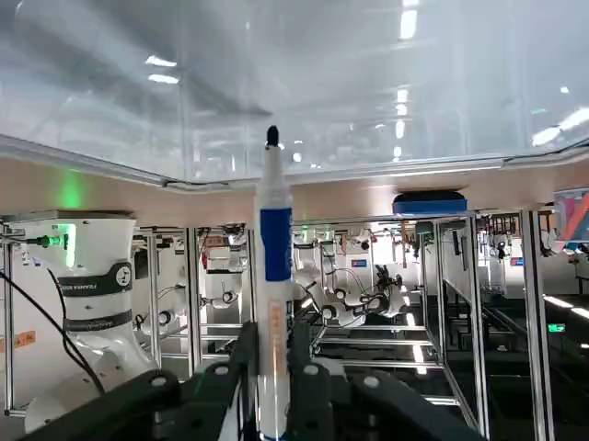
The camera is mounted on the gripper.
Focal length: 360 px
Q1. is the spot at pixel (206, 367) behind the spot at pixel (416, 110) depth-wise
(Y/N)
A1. N

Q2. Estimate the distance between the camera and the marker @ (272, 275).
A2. Around 13 centimeters

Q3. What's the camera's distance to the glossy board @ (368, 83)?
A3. Around 12 centimeters

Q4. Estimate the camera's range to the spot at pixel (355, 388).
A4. Around 10 centimeters

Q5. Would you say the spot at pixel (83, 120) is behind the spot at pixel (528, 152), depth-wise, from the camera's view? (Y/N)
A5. N

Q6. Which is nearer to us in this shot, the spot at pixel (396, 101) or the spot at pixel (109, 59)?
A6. The spot at pixel (109, 59)

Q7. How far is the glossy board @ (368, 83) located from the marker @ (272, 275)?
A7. Around 8 centimeters

